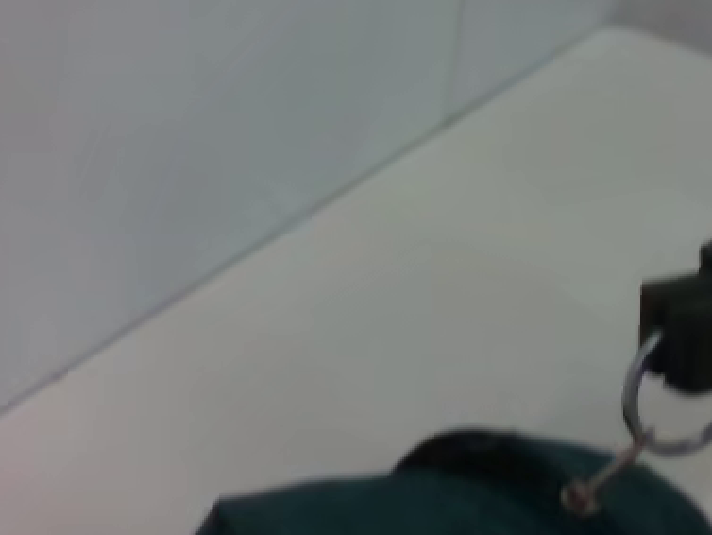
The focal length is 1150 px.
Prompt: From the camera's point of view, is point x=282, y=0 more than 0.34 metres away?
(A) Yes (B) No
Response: (A) Yes

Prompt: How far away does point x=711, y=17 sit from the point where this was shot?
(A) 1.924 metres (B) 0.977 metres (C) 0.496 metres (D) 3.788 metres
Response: (B) 0.977 metres

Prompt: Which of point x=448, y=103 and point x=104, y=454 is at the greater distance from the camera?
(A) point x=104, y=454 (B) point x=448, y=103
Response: (B) point x=448, y=103

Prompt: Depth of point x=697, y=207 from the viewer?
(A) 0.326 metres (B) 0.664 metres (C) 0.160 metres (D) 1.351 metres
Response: (B) 0.664 metres

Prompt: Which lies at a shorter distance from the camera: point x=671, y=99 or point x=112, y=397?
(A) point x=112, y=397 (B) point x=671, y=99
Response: (A) point x=112, y=397

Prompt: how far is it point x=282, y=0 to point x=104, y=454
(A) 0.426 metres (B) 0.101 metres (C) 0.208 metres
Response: (C) 0.208 metres

